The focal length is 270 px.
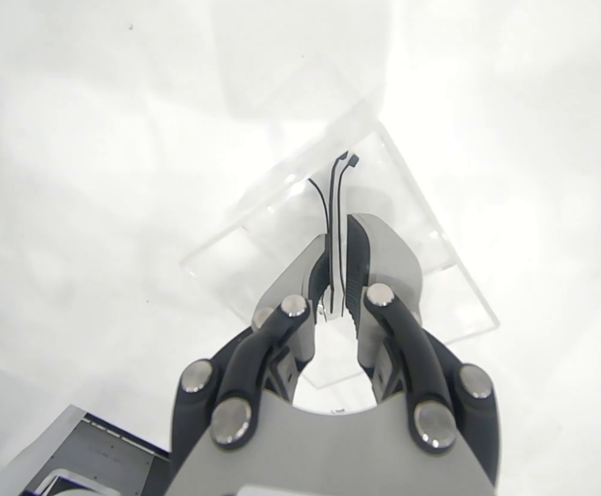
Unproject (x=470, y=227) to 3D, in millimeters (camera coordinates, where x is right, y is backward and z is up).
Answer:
(84, -121, 10)

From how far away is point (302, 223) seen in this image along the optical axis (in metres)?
0.139

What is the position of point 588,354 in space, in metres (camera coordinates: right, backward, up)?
(0.176, -0.145, -0.065)

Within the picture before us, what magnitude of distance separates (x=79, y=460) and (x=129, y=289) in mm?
593

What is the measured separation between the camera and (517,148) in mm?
99

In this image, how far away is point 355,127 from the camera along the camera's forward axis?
0.109 m

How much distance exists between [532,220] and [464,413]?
103mm

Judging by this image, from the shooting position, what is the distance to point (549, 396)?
170 mm

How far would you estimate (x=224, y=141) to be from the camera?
0.125 metres

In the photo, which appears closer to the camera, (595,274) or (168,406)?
(595,274)

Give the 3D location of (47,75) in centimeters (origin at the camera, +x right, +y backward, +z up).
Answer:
(-10.8, -12.7, 7.5)

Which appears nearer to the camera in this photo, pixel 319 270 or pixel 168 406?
pixel 319 270

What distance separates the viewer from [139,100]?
12.4cm

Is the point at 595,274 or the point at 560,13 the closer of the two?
the point at 560,13

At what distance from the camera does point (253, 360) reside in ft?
0.242

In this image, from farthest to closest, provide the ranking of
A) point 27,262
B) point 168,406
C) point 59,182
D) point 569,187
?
point 168,406
point 27,262
point 59,182
point 569,187

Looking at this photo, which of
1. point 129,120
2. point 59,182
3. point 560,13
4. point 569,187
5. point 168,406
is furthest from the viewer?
point 168,406

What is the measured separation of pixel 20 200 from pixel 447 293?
9.57 inches

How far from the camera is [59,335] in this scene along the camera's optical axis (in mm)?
232

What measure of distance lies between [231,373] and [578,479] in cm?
34.2

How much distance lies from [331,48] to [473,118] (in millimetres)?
63

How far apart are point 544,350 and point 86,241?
0.929ft

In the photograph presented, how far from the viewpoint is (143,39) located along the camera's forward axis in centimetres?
11.0
